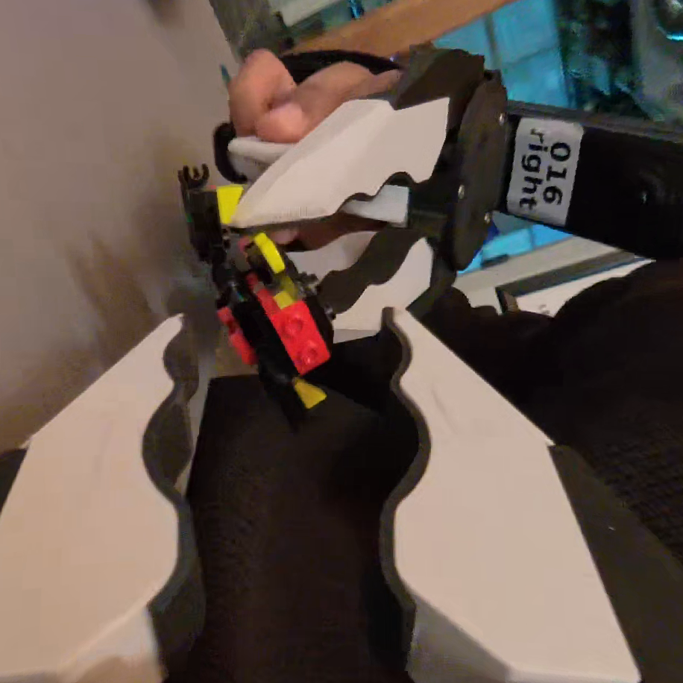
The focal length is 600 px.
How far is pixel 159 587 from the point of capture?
6.8cm

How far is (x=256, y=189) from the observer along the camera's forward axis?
152mm

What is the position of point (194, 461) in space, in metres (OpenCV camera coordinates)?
(-0.068, 0.055, 0.262)

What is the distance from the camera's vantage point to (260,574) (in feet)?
0.720

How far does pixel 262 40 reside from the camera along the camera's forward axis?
450.5 centimetres

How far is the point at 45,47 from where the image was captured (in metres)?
0.253

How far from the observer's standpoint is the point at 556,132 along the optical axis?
252 millimetres

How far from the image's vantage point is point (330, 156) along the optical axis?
0.547 feet

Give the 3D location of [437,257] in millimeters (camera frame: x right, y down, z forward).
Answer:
(36, -32, 245)

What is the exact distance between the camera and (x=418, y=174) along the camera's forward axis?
0.681 ft

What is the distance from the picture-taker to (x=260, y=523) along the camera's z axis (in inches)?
9.47
